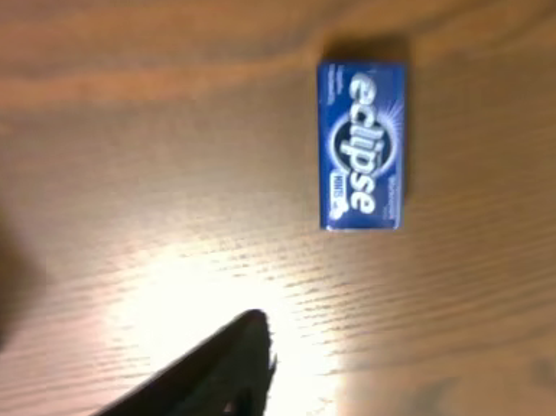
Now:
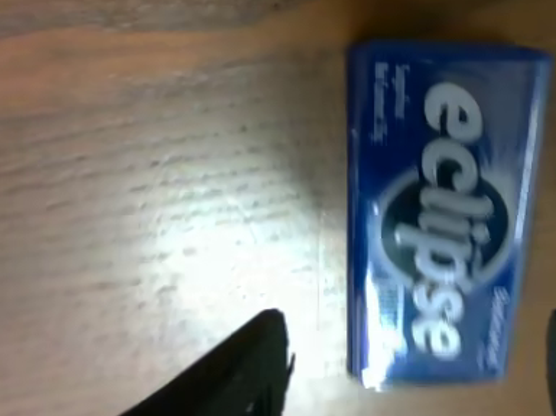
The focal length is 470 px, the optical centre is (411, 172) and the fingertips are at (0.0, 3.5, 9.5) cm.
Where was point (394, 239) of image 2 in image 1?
[339, 150]
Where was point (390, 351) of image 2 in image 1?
[340, 211]
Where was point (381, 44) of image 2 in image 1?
[331, 63]
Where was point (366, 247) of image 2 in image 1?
[326, 155]
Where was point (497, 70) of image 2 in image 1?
[380, 72]
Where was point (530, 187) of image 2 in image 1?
[401, 125]
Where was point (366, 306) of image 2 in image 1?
[327, 186]
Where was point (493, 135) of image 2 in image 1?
[379, 100]
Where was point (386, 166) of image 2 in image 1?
[334, 115]
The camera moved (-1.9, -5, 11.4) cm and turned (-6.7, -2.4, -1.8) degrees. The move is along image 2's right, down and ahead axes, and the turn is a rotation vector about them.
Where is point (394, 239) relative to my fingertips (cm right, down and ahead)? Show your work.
Same point in image 1: (339, 150)
Lens distortion: small
With the camera's turn undone = (339, 150) rotated by (6.7, 2.4, 1.8) degrees = (360, 93)
Disparity in y = 93 - 239 = -146 px
Pixels from centre = 93 - 172 = -79 px
Depth = (focal length * move down - pixels from centre * move ahead) / disparity = (470 * (-5) - (-79) * 11.4) / (-146) = (-2350 - (-900.6)) / (-146) = -1449.4 / (-146) = 9.9 cm
Right of the camera = (x - centre x) * depth / focal length = (394 - 411) * 9.9 / 470 = -0.4 cm
Down from the camera = (y - centre y) * depth / focal length = (239 - 172) * 9.9 / 470 = 1.4 cm
Offset = (right, down, depth) - fingertips = (-0.4, 1.4, 9.9) - (0.0, 3.5, 9.5) = (-0.4, -2.1, 0.4) cm
Would closing now pinch that exact spot? maybe
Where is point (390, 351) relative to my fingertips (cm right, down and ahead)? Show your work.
Same point in image 1: (340, 211)
Lens distortion: small
With the camera's turn undone = (340, 211) rotated by (6.7, 2.4, 1.8) degrees = (360, 154)
Disparity in y = 154 - 351 = -197 px
Pixels from centre = 154 - 172 = -18 px
Depth = (focal length * move down - pixels from centre * move ahead) / disparity = (470 * (-5) - (-18) * 11.4) / (-197) = (-2350 - (-205.2)) / (-197) = -2144.8 / (-197) = 10.9 cm
Right of the camera = (x - centre x) * depth / focal length = (390 - 411) * 10.9 / 470 = -0.5 cm
Down from the camera = (y - centre y) * depth / focal length = (351 - 172) * 10.9 / 470 = 4.2 cm
Offset = (right, down, depth) - fingertips = (-0.5, 4.2, 10.9) - (0.0, 3.5, 9.5) = (-0.5, 0.7, 1.4) cm
Would closing now pinch that exact spot? maybe
